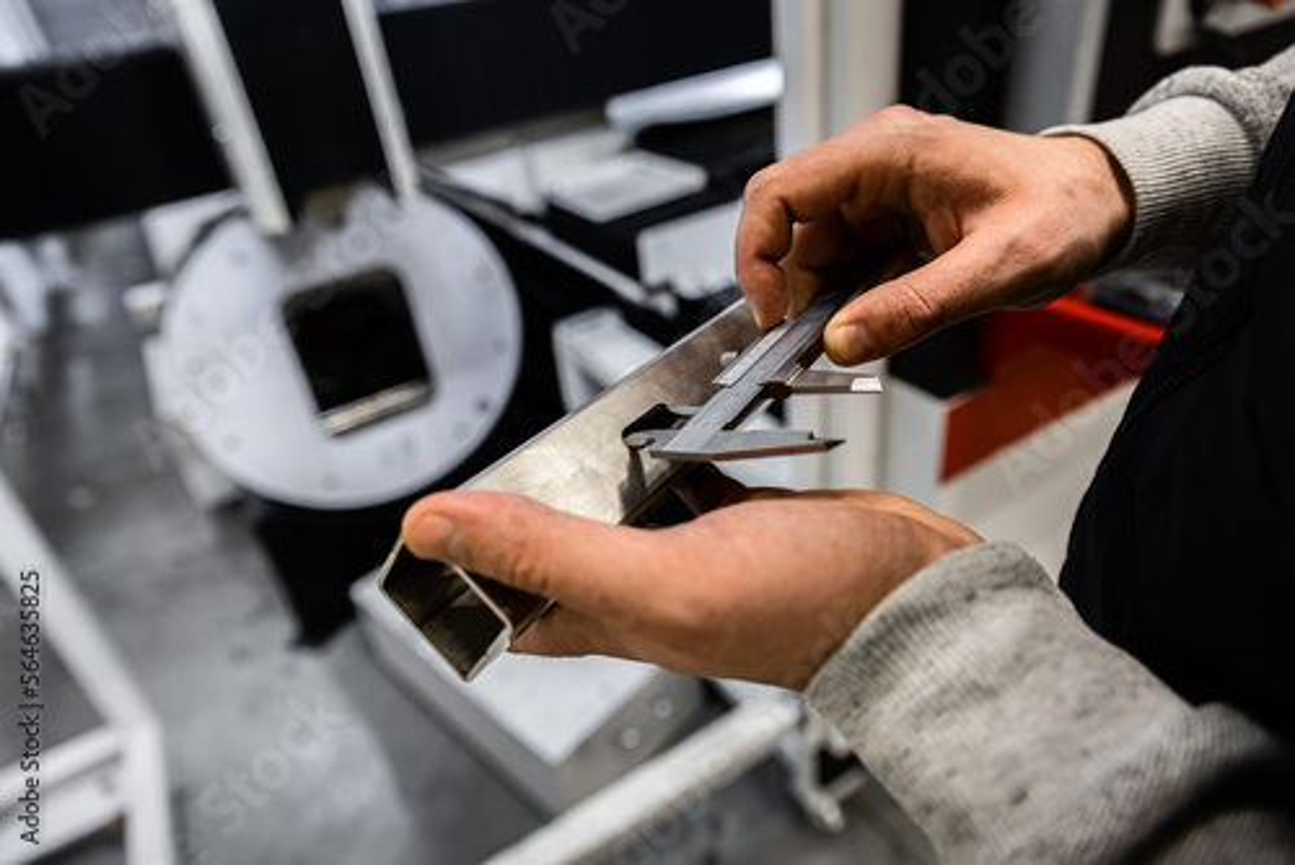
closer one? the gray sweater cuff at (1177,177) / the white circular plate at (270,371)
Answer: gray sweater cuff
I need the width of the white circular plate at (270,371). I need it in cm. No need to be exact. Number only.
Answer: 29
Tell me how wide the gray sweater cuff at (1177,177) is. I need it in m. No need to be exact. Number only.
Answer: 0.07
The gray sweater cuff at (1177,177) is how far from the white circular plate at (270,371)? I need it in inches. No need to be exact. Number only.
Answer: 25
